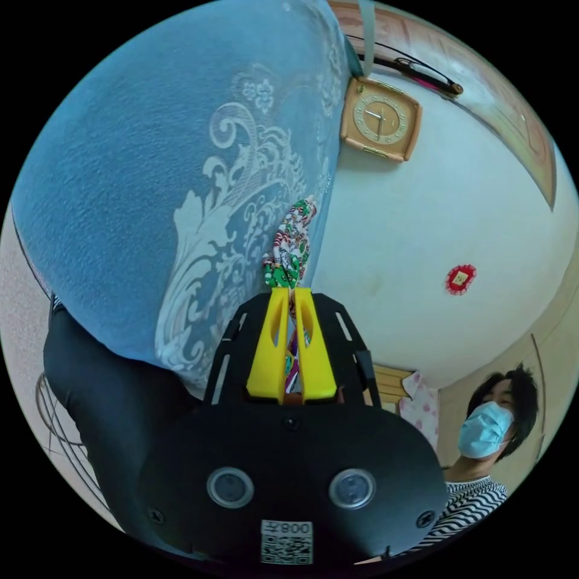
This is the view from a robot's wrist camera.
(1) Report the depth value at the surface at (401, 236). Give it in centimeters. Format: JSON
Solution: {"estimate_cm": 110.8}
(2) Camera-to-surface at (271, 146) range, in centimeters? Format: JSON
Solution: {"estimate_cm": 19.6}
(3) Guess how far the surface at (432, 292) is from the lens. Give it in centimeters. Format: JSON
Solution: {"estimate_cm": 132.2}
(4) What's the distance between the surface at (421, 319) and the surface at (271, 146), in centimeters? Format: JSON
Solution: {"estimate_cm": 211.5}
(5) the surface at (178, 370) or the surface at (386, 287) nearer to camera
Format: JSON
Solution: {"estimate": "surface at (178, 370)"}
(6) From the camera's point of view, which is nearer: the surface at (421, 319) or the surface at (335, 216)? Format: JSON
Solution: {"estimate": "surface at (335, 216)"}
